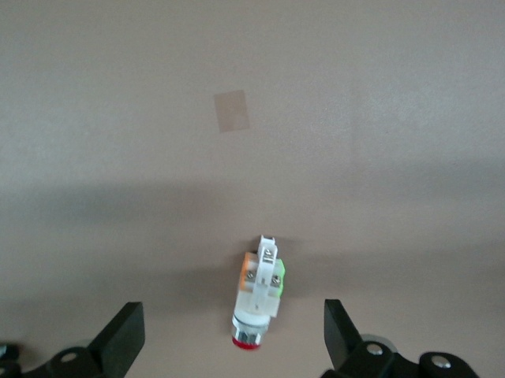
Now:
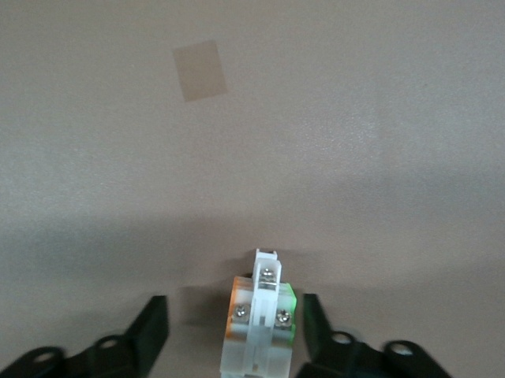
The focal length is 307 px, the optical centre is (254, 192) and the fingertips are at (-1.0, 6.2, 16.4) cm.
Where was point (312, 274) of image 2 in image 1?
[297, 254]
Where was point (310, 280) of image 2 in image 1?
[295, 258]
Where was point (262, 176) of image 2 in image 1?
[269, 186]
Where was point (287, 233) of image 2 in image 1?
[283, 224]
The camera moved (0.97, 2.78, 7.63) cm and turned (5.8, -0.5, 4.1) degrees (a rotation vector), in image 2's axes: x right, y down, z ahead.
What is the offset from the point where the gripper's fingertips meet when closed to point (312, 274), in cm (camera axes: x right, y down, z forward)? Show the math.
Match in image 1: (297, 254)
Lens distortion: small, but the parallax is too slight for a reliable depth
Estimated depth ~ 16.5 cm
Right of the camera = (x - centre x) * depth / focal length = (312 - 254) * 16.5 / 307 = 3.1 cm
Down from the camera = (y - centre y) * depth / focal length = (274 - 192) * 16.5 / 307 = 4.4 cm
Offset = (right, down, depth) - fingertips = (3.1, 4.4, 16.5) - (-1.0, 6.2, 16.4) = (4.1, -1.8, 0.1) cm
Between the fingers? maybe
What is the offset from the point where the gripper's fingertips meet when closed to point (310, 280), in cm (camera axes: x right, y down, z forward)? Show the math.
Match in image 1: (295, 258)
Lens distortion: small
Corrected for the turn = (295, 258) rotated by (-5.8, 0.5, -4.1) degrees = (305, 288)
Shift in y = 288 - 280 = 8 px, too small to triangulate
Estimated depth ~ 16.5 cm
Right of the camera = (x - centre x) * depth / focal length = (310 - 254) * 16.5 / 307 = 3.0 cm
Down from the camera = (y - centre y) * depth / focal length = (280 - 192) * 16.5 / 307 = 4.7 cm
Offset = (right, down, depth) - fingertips = (3.0, 4.7, 16.5) - (-1.0, 6.2, 16.4) = (4.0, -1.5, 0.1) cm
Between the fingers? maybe
